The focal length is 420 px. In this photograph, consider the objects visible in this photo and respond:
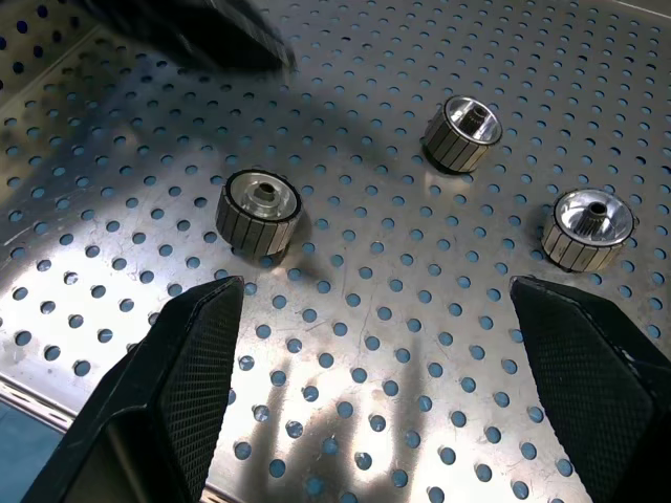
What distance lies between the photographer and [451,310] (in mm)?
193

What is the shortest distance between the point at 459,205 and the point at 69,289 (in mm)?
194

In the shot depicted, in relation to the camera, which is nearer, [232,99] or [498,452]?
[498,452]

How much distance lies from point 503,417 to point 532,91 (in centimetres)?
20.8

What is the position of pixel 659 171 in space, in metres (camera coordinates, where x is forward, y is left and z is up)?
(0.244, -0.200, 0.048)

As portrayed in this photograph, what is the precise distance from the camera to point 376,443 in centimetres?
16.3

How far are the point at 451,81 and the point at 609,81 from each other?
11.5 cm

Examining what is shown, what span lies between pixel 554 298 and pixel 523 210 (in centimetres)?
15.5

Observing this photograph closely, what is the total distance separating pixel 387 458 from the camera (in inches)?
6.35

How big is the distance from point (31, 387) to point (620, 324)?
0.636 ft

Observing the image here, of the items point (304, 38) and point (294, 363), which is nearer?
point (294, 363)

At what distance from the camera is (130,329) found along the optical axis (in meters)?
0.174

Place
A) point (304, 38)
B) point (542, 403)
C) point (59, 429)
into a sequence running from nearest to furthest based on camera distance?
point (542, 403) < point (59, 429) < point (304, 38)

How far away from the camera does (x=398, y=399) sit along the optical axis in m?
0.172

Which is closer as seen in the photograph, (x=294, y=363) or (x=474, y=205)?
(x=294, y=363)

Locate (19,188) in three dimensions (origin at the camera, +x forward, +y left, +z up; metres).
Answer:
(0.202, 0.155, 0.031)

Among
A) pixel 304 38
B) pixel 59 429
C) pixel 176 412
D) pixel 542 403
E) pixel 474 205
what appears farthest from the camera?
pixel 304 38

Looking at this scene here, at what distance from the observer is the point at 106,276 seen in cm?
18.5

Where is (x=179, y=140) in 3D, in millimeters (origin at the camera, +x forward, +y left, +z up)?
(227, 83, 61)

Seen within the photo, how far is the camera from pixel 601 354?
68 millimetres

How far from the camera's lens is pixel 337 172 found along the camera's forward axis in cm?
22.4

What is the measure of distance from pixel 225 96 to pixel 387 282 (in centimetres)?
14.6

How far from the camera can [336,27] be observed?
280 mm
